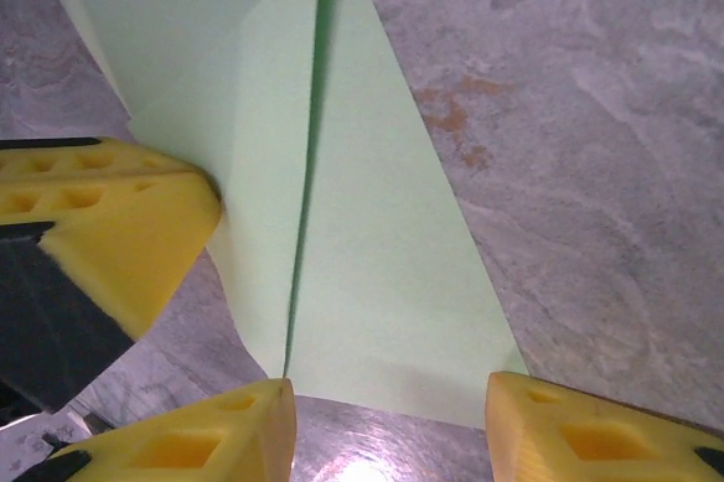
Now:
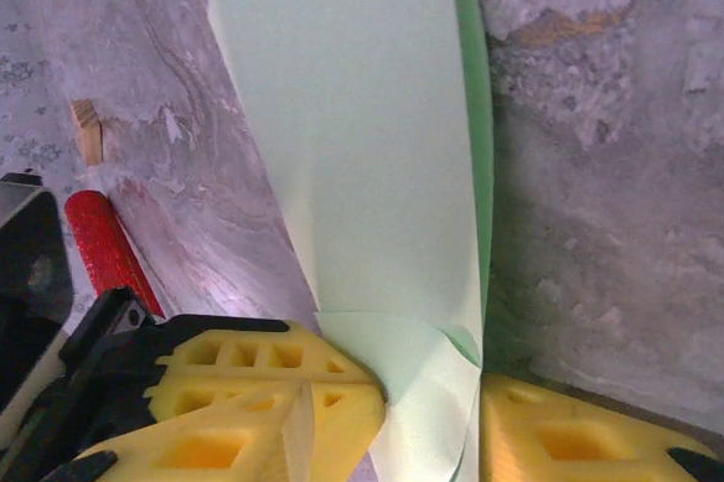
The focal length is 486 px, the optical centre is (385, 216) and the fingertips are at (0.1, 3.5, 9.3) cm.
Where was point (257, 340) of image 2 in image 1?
[56, 152]
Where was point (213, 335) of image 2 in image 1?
[1, 153]
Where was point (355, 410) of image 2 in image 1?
[173, 193]
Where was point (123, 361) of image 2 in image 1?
out of view
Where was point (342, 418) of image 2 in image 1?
[156, 199]
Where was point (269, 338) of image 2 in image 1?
[72, 150]
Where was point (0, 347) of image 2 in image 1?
out of view
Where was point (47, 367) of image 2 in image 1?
out of view
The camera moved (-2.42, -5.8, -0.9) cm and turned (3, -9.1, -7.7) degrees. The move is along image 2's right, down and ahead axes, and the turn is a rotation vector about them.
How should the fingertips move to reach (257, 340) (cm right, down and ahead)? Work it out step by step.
In image 1: (56, 152)
Lens distortion: small
With the camera's turn undone = (56, 152) rotated by (-3, 9.1, 7.7) degrees = (169, 147)
Shift in y = 147 - 340 = -193 px
Pixels from centre = 147 - 216 = -69 px
Depth = (focal length * move down - pixels from centre * move ahead) / shift = (486 * (-5.8) - (-69) * (-0.9)) / (-193) = (-2818.8 - 62.1) / (-193) = -2880.9 / (-193) = 14.9 cm
Right of the camera = (x - centre x) * depth / focal length = (257 - 385) * 14.9 / 486 = -3.9 cm
Down from the camera = (y - centre y) * depth / focal length = (340 - 216) * 14.9 / 486 = 3.8 cm
Offset = (right, down, depth) - fingertips = (-3.9, 3.8, 14.9) - (0.1, 3.5, 9.3) = (-4.0, 0.3, 5.6) cm
Between the fingers? no
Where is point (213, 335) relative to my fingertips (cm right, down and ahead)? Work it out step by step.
In image 1: (1, 153)
Lens distortion: small
With the camera's turn undone = (1, 153) rotated by (-3, 9.1, 7.7) degrees = (124, 143)
Shift in y = 143 - 335 = -192 px
Pixels from centre = 143 - 216 = -73 px
Depth = (focal length * move down - pixels from centre * move ahead) / shift = (486 * (-5.8) - (-73) * (-0.9)) / (-192) = (-2818.8 - 65.7) / (-192) = -2884.5 / (-192) = 15.0 cm
Right of the camera = (x - centre x) * depth / focal length = (213 - 385) * 15.0 / 486 = -5.3 cm
Down from the camera = (y - centre y) * depth / focal length = (335 - 216) * 15.0 / 486 = 3.7 cm
Offset = (right, down, depth) - fingertips = (-5.3, 3.7, 15.0) - (0.1, 3.5, 9.3) = (-5.4, 0.2, 5.7) cm
Between the fingers? no
